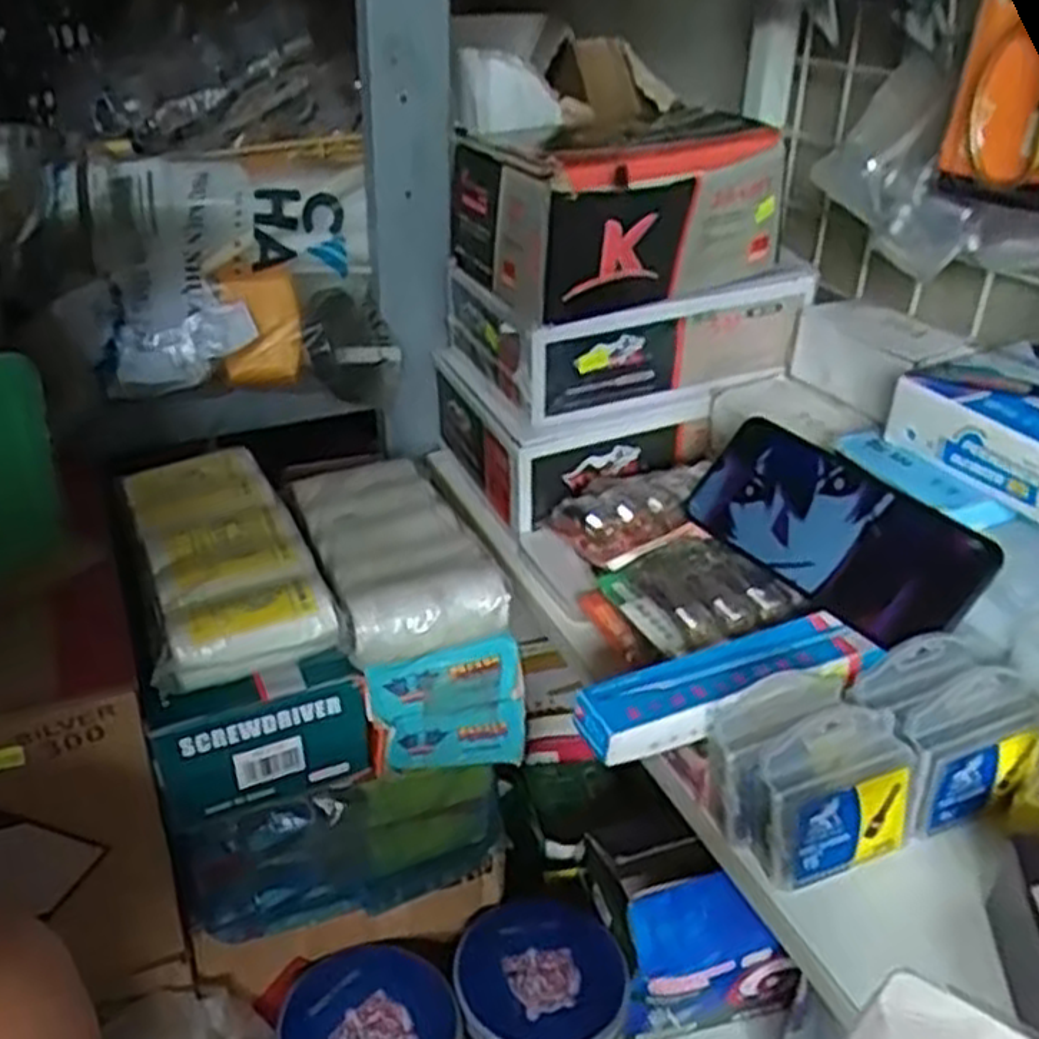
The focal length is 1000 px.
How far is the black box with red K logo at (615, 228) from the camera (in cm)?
69.1
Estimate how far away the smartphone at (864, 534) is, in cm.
55.7
